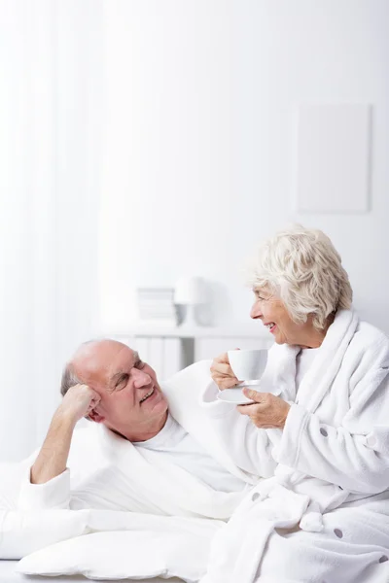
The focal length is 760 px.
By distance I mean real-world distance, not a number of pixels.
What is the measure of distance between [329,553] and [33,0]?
120 inches

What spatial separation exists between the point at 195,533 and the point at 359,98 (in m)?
2.87

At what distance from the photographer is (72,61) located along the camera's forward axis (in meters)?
3.87

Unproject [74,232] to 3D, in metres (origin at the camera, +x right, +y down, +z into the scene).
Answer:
(-0.61, -0.30, 3.87)

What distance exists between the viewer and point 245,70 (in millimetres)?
4242

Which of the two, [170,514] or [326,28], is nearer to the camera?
[170,514]

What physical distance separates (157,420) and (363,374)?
25.4 inches

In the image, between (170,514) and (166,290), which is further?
(166,290)

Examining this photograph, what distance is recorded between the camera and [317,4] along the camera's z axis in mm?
4184

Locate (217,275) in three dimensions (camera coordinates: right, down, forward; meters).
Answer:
(0.13, -0.09, 4.27)

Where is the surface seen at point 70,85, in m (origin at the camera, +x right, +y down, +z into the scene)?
(-0.63, -1.05, 3.89)

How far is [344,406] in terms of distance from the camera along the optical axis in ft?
6.45

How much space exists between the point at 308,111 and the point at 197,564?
2.91m

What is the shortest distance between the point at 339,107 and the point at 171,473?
2.61 m

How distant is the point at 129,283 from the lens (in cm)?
433

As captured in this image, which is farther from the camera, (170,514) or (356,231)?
(356,231)

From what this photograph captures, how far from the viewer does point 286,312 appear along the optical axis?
6.88 ft

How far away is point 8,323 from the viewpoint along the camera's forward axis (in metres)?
3.67

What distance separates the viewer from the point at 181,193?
14.0ft

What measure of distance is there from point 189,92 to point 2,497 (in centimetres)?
269

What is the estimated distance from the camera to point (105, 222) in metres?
4.34
